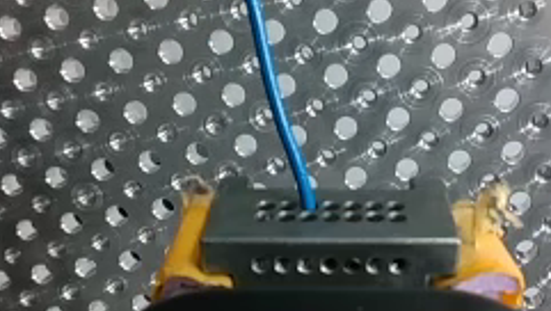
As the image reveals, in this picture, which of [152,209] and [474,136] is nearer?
[474,136]

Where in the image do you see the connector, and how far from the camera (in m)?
[325, 229], 0.117 m

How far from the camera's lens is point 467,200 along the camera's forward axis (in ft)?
0.851

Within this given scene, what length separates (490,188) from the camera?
257 millimetres

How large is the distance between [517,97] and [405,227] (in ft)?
0.493

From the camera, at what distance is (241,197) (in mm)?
129

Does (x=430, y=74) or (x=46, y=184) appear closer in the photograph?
(x=430, y=74)

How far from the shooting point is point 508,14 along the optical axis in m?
0.240

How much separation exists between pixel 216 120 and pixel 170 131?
0.066 ft

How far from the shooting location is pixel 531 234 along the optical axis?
10.16 inches

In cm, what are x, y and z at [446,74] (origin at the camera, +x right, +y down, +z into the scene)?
(6.3, -3.0, 24.9)

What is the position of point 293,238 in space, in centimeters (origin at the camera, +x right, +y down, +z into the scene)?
(0.3, 1.4, 11.5)

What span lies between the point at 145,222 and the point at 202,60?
0.072m

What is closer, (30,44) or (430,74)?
(430,74)

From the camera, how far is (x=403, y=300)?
0.276 feet

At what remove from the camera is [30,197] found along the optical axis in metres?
0.292

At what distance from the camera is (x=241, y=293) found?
0.087 metres

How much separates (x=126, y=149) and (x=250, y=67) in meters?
0.061
